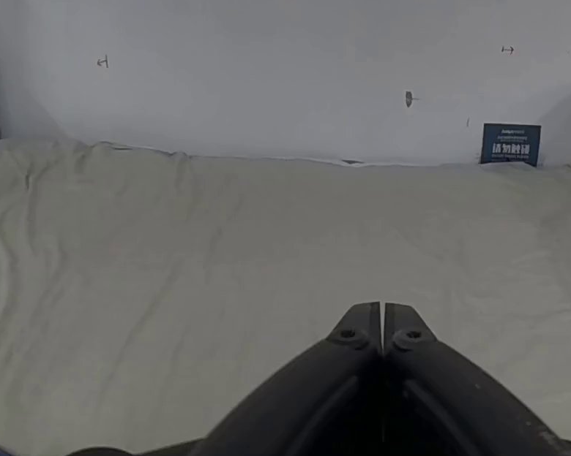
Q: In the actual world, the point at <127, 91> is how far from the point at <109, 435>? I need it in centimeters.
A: 110.0 cm
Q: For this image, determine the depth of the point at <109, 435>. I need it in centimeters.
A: 40.5 cm
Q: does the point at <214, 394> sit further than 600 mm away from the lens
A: No
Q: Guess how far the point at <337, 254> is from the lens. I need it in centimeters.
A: 69.7 cm
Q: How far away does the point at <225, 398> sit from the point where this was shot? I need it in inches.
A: 17.9 in
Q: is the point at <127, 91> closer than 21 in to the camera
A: No
